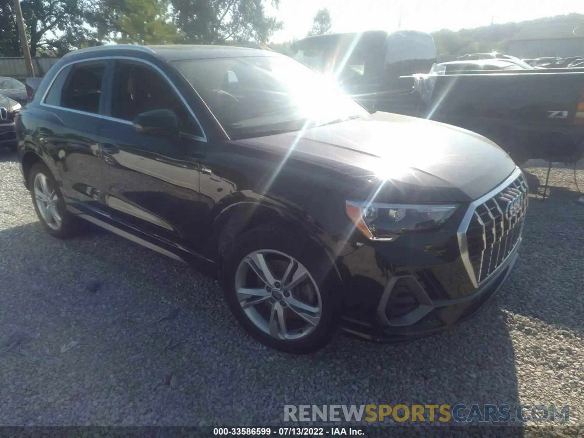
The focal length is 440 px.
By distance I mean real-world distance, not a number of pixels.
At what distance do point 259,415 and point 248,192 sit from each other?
1206 millimetres

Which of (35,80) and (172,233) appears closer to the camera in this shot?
(172,233)

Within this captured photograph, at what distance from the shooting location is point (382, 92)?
6.79 m

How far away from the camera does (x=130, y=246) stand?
4.36m

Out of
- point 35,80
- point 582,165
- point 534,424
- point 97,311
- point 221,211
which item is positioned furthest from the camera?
point 582,165

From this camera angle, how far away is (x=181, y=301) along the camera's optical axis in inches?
132

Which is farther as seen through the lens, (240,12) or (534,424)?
(240,12)

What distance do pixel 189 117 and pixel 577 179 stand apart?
5907mm

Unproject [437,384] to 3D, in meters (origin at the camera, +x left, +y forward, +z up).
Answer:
(-0.82, 2.48, -0.93)

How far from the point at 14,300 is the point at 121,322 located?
103 centimetres

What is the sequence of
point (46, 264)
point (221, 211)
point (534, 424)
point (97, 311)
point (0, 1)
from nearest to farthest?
point (534, 424), point (221, 211), point (97, 311), point (46, 264), point (0, 1)

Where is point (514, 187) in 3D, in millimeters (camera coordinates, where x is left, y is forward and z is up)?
(-1353, 2680, 193)

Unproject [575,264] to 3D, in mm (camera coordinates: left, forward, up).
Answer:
(-2401, 3734, -385)

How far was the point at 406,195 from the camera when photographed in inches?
86.0

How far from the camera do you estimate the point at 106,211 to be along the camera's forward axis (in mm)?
3648

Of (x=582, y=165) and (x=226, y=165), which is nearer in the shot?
(x=226, y=165)

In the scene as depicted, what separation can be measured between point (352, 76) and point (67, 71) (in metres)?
4.68

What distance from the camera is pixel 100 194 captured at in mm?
3633

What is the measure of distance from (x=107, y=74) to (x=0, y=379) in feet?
7.63

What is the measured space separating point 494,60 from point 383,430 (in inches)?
375

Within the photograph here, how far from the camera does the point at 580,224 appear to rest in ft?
15.2

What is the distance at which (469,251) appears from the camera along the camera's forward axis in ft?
7.32

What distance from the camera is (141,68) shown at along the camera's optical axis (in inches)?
128
